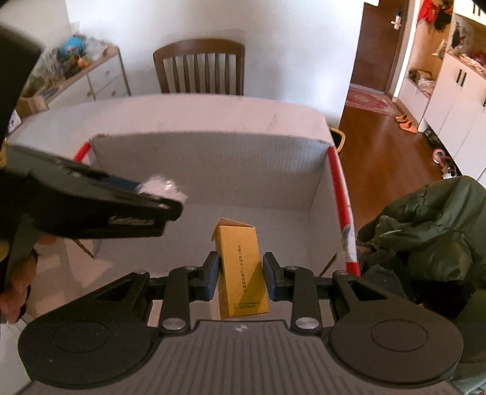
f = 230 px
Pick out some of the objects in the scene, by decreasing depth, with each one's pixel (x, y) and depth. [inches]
red patterned rug: [356, 97], 82.4 in
orange slipper: [403, 118], 72.6 in
brown door: [379, 43], 69.7 in
orange slipper: [409, 126], 69.3 in
white drawer cabinet: [416, 102], 68.1 in
white drawer cabinet: [117, 88], 41.6 in
white drawer cabinet: [99, 77], 34.8 in
brown wooden chair: [193, 47], 34.2 in
crumpled clear plastic: [94, 49], 33.3 in
white drawer cabinet: [80, 91], 30.6 in
open white box: [274, 167], 9.3 in
crumpled clear plastic: [158, 185], 7.6 in

